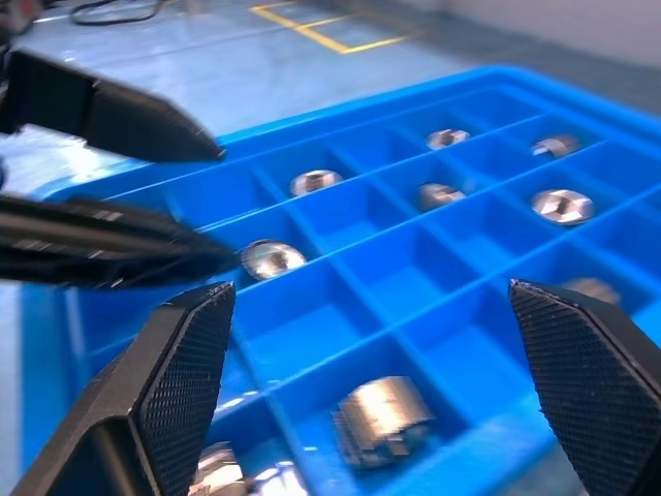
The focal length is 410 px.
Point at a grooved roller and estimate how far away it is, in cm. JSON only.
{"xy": [383, 415], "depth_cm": 14.8}
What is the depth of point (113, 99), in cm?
15.6
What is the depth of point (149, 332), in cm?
7.3
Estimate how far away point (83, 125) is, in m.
0.158
